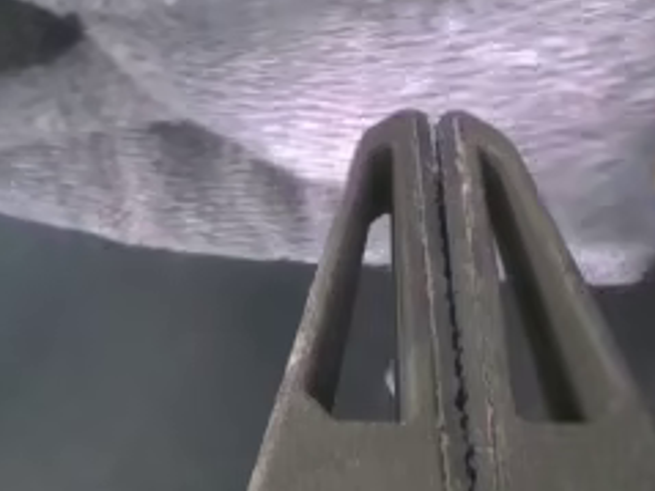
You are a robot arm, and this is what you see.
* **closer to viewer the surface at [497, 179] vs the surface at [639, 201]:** the surface at [497, 179]
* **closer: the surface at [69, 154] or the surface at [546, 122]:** the surface at [546, 122]
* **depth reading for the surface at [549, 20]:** 5.7 inches
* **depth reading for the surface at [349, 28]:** 6.1 inches
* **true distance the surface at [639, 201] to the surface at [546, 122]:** 1.0 inches
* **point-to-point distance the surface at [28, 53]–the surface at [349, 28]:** 2.5 inches
